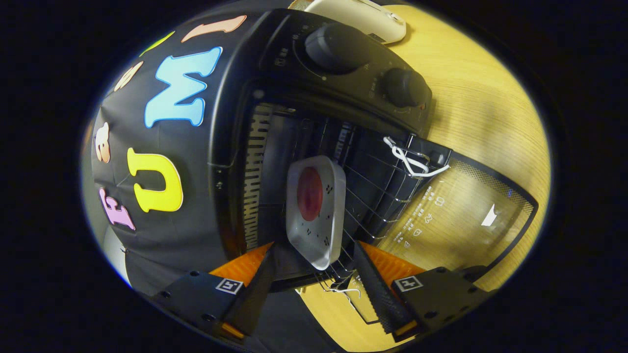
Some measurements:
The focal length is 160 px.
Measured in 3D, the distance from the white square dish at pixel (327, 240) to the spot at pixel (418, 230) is 111 mm.
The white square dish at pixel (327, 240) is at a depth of 174 mm.
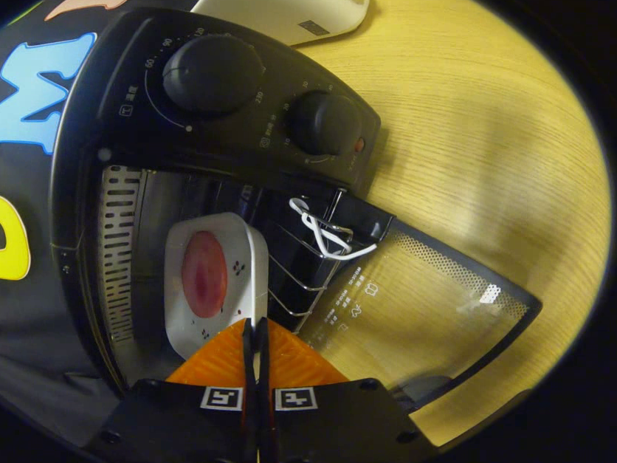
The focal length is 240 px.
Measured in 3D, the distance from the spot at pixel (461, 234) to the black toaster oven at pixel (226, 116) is 161 mm.
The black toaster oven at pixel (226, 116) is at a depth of 82 mm.
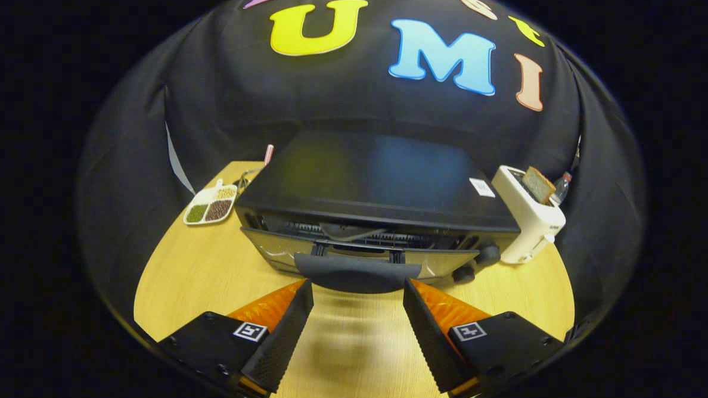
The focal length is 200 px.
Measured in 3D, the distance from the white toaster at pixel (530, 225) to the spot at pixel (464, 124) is 494 mm.
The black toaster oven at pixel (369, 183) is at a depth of 220 mm.
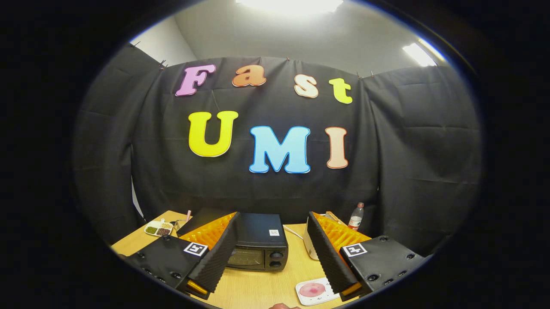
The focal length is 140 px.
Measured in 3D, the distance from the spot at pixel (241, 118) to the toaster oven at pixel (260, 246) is 768 mm.
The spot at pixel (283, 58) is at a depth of 862 mm.
